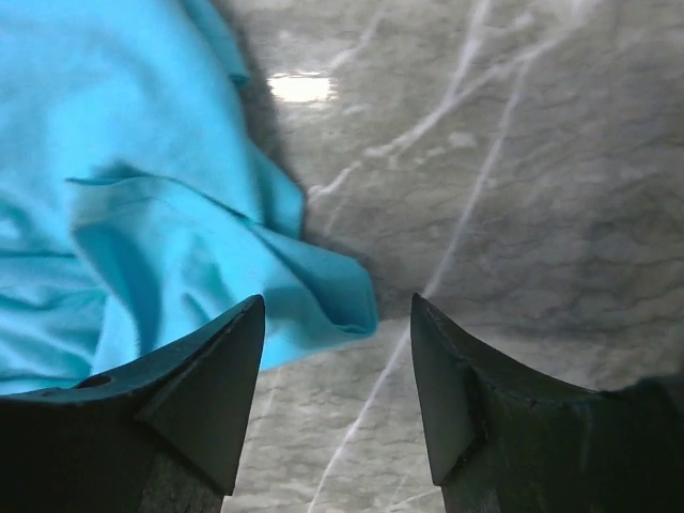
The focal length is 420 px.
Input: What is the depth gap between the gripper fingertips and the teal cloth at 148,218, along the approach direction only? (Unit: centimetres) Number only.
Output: 2.4
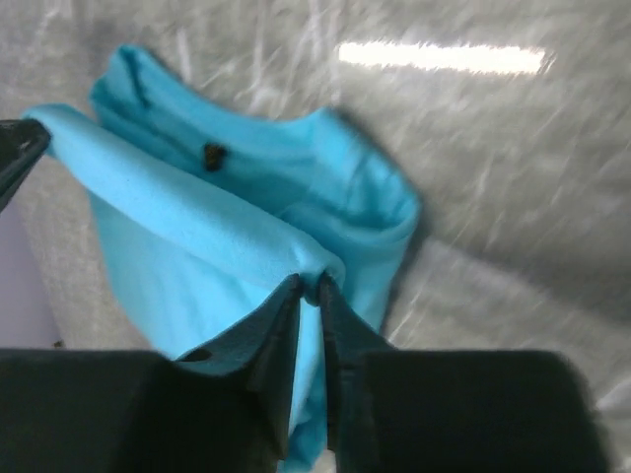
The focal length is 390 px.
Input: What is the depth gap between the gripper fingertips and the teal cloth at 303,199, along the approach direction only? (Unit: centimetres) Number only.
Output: 5.7
